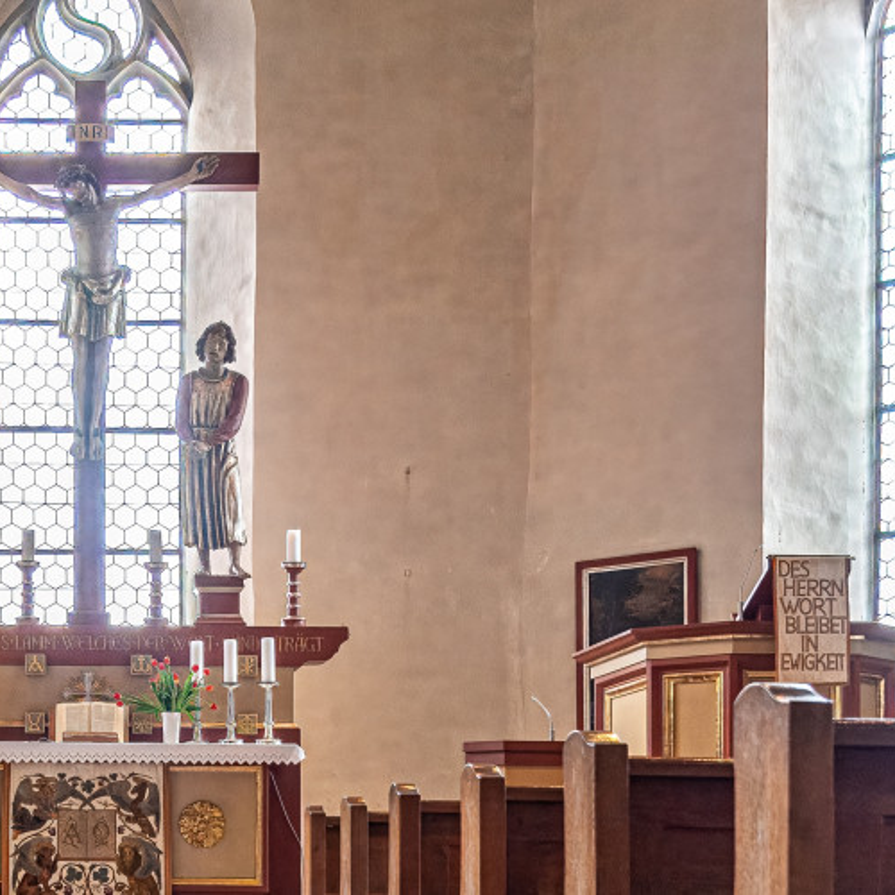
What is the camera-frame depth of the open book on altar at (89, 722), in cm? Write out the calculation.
Edge pixels: (53, 721), (127, 722)
True size across the line of sight ≈ 32.0 cm
Size in pixels = sqrt((127 - 53)^2 + (722 - 721)^2) = 74 px
Focal length ≈ 2180 px
Distance = focal length * true size / size in pixels = 2180 * 32.0 / 74 = 942.7 cm
